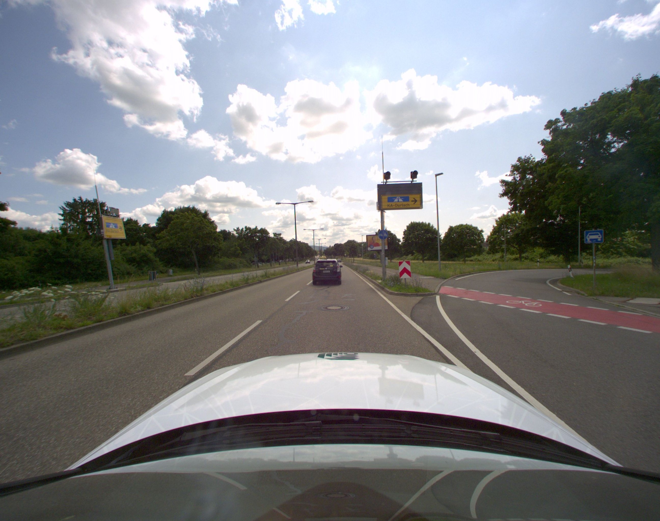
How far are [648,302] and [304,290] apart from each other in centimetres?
1340

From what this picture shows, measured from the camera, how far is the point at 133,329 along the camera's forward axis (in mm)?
5723

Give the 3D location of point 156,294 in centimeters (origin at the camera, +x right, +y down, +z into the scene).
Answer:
(-599, 120, 833)

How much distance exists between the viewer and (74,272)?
2538 cm

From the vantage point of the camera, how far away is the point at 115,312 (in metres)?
6.47

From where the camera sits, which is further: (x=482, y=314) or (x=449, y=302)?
(x=449, y=302)

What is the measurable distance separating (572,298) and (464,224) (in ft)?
195

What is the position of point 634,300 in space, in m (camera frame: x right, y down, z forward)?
(11.51, 1.57, 9.46)

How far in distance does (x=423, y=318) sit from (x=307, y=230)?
2530 inches

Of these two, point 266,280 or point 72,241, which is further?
point 72,241

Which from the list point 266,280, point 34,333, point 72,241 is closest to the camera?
point 34,333

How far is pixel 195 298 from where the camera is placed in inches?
370

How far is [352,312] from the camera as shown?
23.4 ft

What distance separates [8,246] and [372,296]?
122996 mm

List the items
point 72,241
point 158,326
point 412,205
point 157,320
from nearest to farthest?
point 158,326 → point 157,320 → point 412,205 → point 72,241

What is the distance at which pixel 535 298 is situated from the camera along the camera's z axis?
32.5ft

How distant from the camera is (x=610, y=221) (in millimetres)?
19646

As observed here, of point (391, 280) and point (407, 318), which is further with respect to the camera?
point (391, 280)

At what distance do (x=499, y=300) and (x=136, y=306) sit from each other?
12.1 m

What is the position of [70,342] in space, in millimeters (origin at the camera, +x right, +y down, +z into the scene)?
(-5155, 1604, 4819)

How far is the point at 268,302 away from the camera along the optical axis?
9.05 metres

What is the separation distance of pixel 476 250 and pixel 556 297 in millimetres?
58098

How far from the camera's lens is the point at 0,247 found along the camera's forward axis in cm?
7596
